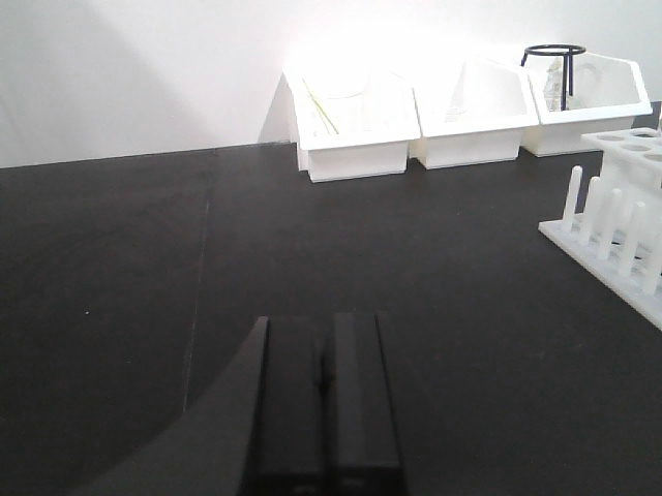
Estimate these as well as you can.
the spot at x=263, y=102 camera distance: 83 centimetres.
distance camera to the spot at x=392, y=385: 9 centimetres.
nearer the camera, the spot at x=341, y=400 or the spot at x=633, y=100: The spot at x=341, y=400.
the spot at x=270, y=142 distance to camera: 86 centimetres.
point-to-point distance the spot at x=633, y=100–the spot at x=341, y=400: 77 centimetres.
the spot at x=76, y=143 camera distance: 82 centimetres.
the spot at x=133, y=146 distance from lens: 83 centimetres.
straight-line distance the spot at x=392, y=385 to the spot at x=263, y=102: 78 centimetres.
